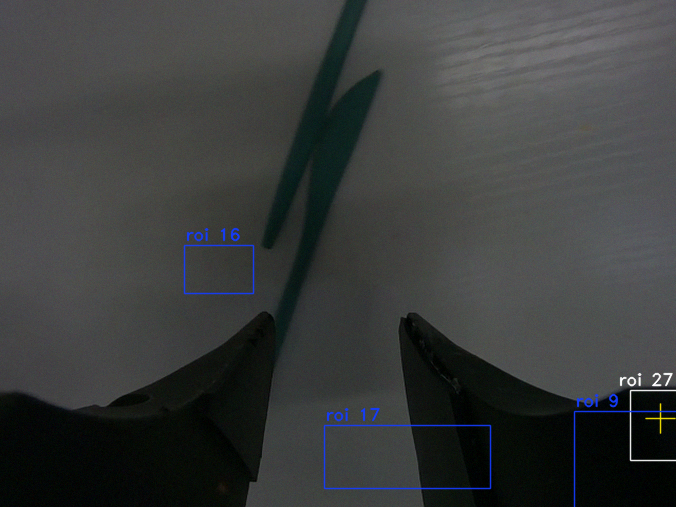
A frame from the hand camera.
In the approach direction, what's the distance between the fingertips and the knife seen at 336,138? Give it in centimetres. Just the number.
5.8
